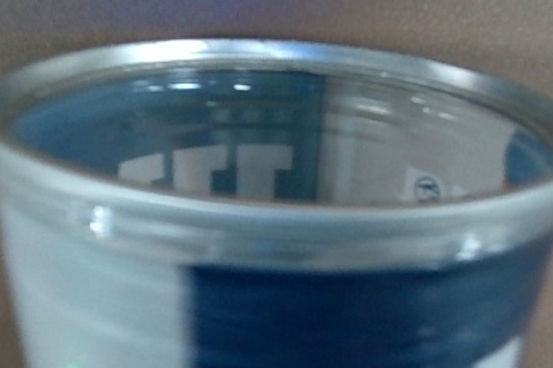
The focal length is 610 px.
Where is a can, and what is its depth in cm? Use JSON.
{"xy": [280, 245], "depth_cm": 8.7}
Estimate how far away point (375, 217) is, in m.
0.09
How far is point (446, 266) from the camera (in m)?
0.10
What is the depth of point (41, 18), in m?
0.11
